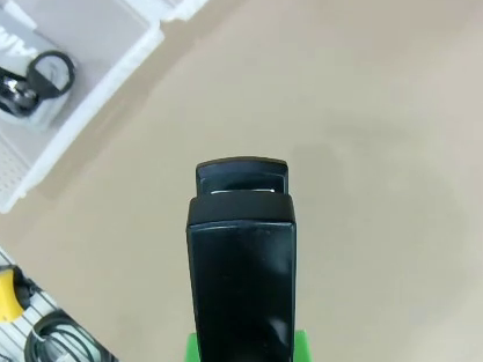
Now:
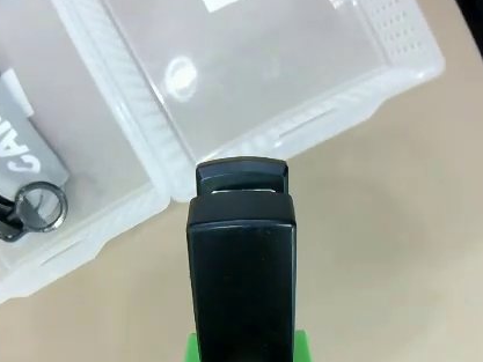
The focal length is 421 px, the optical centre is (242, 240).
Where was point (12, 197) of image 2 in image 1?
[23, 72]
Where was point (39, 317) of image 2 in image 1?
[78, 216]
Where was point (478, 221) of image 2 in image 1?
[474, 10]
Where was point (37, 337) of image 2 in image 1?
[80, 239]
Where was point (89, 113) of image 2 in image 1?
[85, 8]
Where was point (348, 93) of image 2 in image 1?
out of view
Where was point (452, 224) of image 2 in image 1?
[449, 17]
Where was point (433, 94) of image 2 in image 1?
out of view
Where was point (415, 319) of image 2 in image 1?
[449, 121]
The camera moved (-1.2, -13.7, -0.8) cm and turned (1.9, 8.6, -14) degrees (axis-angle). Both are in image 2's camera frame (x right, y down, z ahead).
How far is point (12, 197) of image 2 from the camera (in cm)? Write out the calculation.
In image 1: (23, 72)
Lens distortion: too large to triangulate
Depth: about 27.3 cm
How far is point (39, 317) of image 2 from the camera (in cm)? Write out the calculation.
In image 1: (78, 216)
Lens distortion: too large to triangulate
Depth: about 38.8 cm
